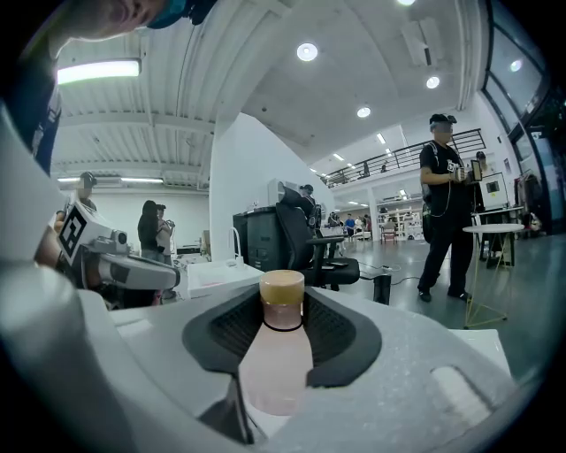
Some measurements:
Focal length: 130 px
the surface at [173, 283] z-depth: 13 centimetres.
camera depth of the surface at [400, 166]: 362 centimetres.
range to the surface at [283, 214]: 106 centimetres.
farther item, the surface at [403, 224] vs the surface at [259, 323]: The surface at [403, 224].
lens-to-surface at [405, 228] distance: 374 centimetres.
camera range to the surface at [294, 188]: 288 centimetres.
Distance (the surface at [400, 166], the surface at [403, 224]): 205 centimetres.
